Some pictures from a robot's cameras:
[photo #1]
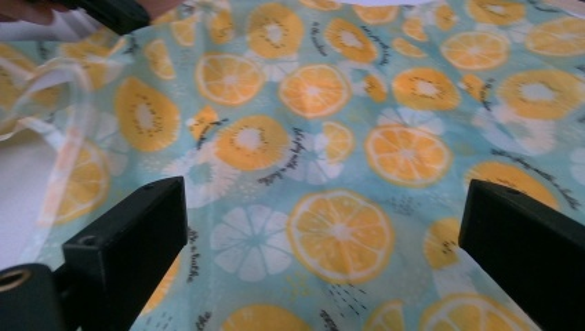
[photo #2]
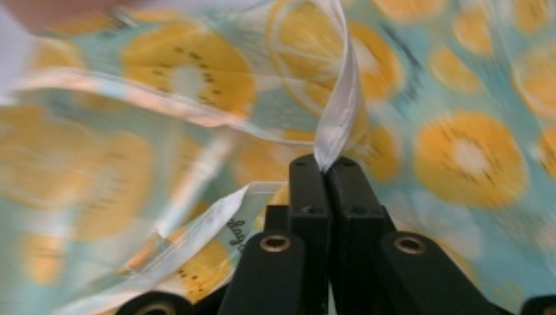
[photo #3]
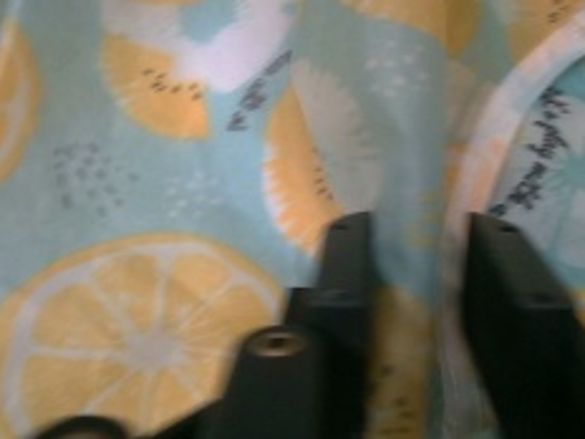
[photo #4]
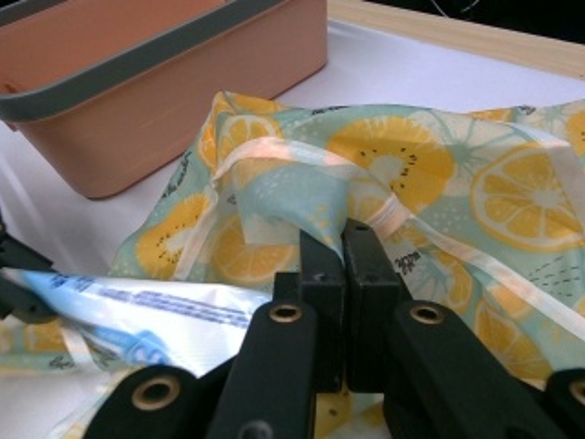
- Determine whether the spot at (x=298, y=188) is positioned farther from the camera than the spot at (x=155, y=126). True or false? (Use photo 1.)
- false
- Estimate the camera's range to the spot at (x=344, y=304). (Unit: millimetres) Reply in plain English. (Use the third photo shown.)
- Somewhere near 74 millimeters.
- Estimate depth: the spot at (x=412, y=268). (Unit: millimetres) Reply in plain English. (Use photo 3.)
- Its depth is about 93 millimeters.
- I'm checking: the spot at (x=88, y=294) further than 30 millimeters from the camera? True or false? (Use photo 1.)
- true
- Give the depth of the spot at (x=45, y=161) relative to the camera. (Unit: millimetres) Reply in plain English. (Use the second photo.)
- Roughly 180 millimeters.
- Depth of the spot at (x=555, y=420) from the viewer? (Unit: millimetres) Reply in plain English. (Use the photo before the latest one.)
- Depth: 71 millimeters.
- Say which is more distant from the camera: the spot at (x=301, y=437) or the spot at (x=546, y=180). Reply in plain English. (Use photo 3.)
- That would be the spot at (x=546, y=180).
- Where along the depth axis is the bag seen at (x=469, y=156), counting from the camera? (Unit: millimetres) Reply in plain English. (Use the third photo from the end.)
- About 150 millimeters from the camera.
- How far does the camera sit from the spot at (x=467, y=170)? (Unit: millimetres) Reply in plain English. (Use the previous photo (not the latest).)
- Depth: 128 millimeters.
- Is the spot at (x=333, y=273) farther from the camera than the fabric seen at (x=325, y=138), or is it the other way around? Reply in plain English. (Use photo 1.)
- The fabric seen at (x=325, y=138), by depth.
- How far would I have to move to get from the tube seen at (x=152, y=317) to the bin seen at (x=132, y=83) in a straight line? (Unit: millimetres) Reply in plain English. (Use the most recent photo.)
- approx 151 millimeters
